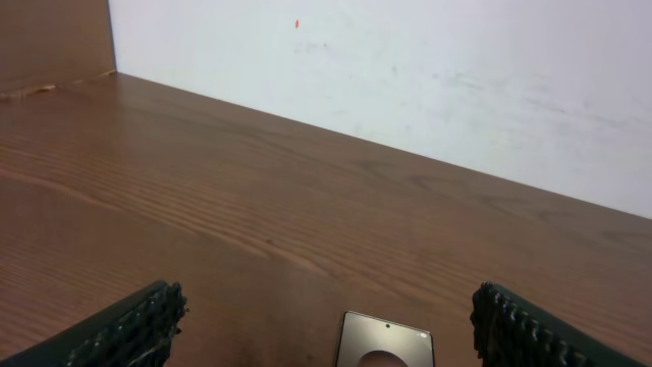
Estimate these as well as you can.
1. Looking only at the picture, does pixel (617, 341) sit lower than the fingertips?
Yes.
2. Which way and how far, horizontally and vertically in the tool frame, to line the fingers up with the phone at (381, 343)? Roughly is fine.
It's 4 cm right and 16 cm down.
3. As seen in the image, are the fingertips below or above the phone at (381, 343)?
The fingertips appear above the phone at (381, 343) in the image.
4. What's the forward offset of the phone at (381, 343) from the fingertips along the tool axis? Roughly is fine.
11 cm.
